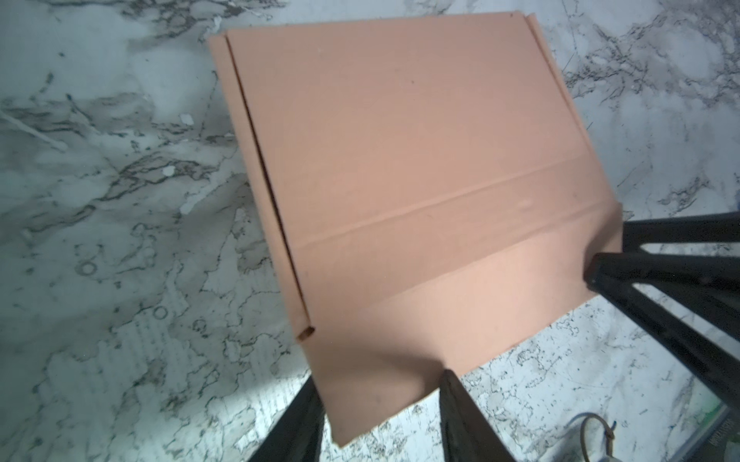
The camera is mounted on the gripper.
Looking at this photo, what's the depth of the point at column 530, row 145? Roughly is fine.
11 cm
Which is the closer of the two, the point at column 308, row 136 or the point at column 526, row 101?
The point at column 308, row 136
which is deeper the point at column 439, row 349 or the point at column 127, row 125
The point at column 127, row 125
